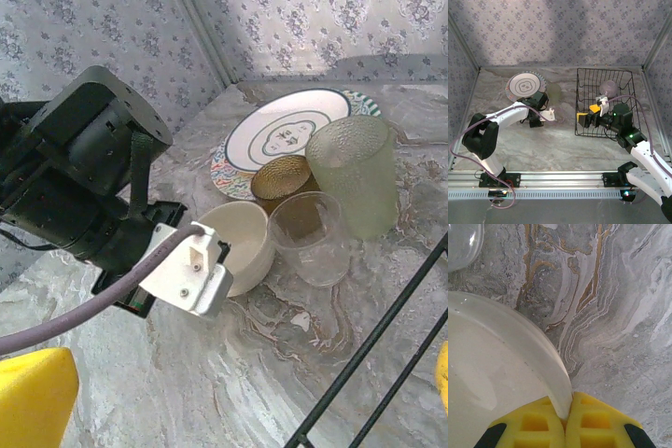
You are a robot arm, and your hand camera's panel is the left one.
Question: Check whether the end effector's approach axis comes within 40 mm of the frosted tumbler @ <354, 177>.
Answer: no

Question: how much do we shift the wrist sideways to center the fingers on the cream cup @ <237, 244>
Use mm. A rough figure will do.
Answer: 19 mm to the left, approximately.

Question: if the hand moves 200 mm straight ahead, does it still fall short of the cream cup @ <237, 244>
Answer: yes

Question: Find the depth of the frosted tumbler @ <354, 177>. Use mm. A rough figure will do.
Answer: 325 mm from the camera.

